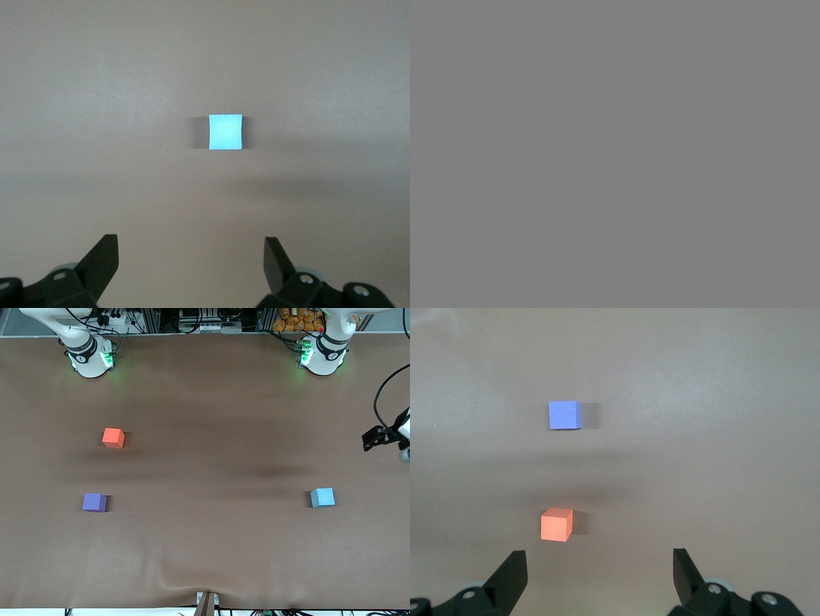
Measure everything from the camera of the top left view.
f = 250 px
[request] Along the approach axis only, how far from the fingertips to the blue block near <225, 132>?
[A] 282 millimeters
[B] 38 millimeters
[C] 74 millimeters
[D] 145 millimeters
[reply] [A]
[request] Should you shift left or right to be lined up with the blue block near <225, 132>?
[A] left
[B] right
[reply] [B]
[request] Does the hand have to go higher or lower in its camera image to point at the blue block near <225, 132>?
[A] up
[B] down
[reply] [A]
